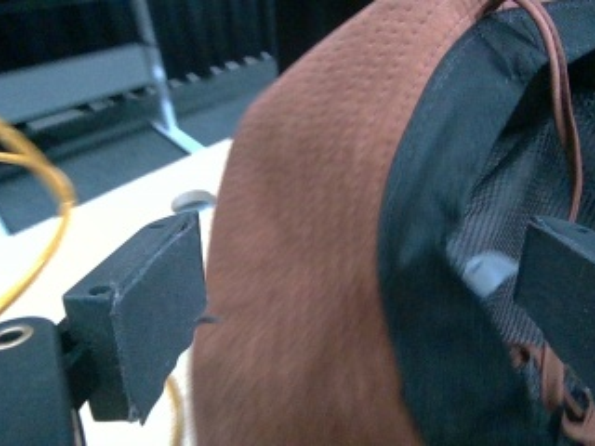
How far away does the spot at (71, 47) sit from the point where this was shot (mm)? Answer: 1722 mm.
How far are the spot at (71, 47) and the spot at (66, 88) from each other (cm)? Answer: 36.6 cm.
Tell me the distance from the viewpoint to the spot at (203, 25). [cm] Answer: 212.2 cm.
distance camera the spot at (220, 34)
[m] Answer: 2.203 m.
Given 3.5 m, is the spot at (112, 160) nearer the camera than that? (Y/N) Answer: Y.
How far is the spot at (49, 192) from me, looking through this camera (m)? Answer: 1.550 m.
